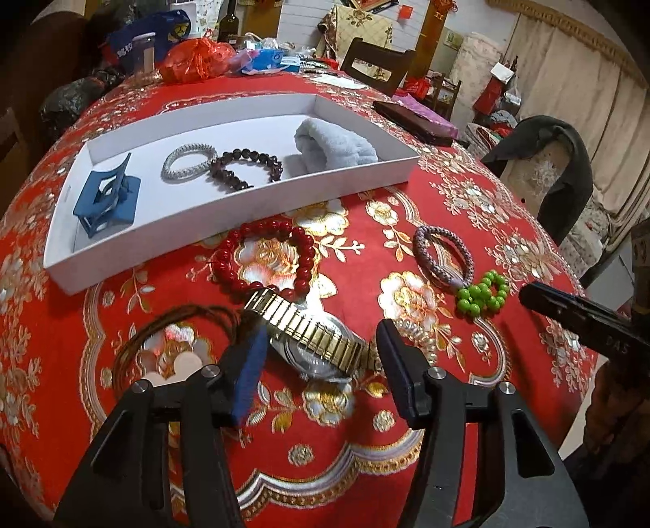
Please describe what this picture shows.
A robotic gripper is positioned over a table with a red floral cloth, on which a wristwatch, several bracelets and a shallow white box holding a blue hair clip and other items are placed, with a cluttered room behind.
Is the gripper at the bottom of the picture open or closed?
It is open.
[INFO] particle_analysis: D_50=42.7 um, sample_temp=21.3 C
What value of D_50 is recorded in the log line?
42.7 um
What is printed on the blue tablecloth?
The tablecloth is red, with a floral pattern.
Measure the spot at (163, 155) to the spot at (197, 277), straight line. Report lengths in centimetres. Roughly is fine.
Close to 17 cm.
